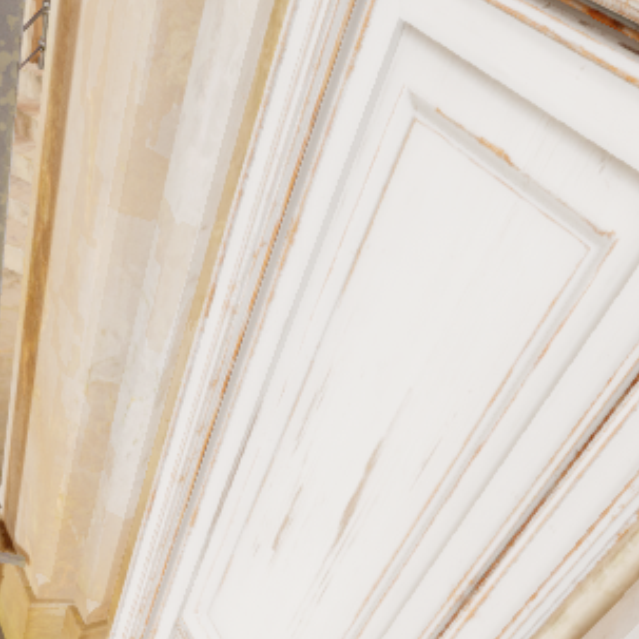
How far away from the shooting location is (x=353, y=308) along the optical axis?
1958mm

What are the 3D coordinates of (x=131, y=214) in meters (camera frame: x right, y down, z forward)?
(-0.59, -0.31, 2.35)

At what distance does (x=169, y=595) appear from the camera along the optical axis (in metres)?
2.84

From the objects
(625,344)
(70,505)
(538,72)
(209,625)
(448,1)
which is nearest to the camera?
(625,344)

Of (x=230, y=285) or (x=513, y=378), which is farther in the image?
(x=230, y=285)

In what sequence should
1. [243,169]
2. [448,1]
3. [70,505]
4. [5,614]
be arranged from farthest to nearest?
[5,614] > [70,505] > [243,169] > [448,1]

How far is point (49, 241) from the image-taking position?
2719 millimetres

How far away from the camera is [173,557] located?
2798 millimetres

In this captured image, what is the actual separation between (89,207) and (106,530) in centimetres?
139

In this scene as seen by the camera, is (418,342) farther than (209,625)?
No

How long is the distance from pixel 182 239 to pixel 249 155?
0.39 m

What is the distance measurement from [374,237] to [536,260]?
1.72ft

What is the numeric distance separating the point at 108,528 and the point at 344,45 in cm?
214

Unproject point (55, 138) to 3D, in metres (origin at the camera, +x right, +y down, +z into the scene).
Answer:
(-0.89, -0.58, 2.60)

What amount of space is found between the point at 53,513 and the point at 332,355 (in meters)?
1.72

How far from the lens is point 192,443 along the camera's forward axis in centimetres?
247

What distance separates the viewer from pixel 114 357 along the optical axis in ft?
8.58

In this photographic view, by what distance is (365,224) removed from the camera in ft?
6.29

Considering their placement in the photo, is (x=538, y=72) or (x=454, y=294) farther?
(x=454, y=294)

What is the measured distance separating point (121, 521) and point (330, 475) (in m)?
1.29

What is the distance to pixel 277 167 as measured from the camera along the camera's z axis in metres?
2.01

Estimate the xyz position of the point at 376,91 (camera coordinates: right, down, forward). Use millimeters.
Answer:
(152, -546, 1834)

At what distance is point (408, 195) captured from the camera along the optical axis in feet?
5.88
